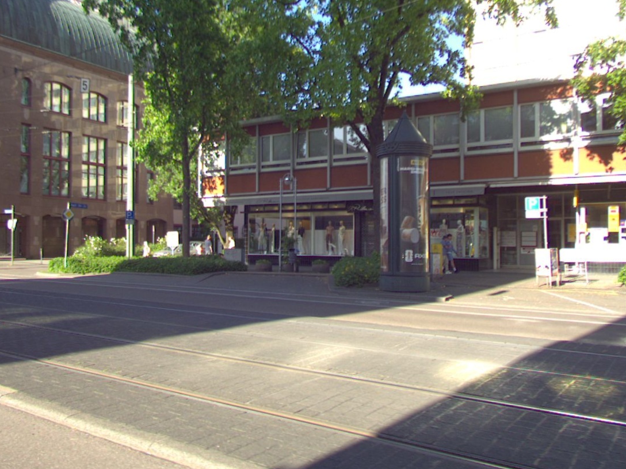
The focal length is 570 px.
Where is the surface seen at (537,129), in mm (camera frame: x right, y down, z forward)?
(9329, -4249, 24572)

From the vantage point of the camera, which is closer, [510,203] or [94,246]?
[510,203]

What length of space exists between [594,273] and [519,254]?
17.7 feet

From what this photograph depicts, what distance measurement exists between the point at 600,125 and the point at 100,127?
39.6 meters

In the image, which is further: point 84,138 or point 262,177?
point 84,138

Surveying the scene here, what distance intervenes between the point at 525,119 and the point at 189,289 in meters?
15.8

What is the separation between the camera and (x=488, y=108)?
83.9ft

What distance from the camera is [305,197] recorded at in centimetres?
3030

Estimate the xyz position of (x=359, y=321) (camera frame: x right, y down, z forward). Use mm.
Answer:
(869, 1600, 11004)

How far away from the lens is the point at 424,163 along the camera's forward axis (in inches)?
688

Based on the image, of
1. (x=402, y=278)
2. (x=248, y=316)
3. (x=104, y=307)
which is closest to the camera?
(x=248, y=316)

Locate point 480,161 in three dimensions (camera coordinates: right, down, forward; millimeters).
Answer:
(7278, -3081, 25583)

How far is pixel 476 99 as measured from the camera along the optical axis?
23.0m

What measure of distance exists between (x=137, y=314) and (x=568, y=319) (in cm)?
860

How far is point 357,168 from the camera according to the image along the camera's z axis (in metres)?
28.6

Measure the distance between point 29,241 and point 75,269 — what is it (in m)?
20.2

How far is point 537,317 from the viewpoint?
12.3 meters

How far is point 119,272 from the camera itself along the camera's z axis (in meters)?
26.8

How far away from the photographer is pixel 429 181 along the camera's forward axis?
17.8 m

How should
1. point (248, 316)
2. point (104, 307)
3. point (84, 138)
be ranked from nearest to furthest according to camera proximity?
point (248, 316)
point (104, 307)
point (84, 138)

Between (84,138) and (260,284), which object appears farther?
(84,138)

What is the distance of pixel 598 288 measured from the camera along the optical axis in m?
18.5

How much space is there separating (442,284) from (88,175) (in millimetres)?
37526
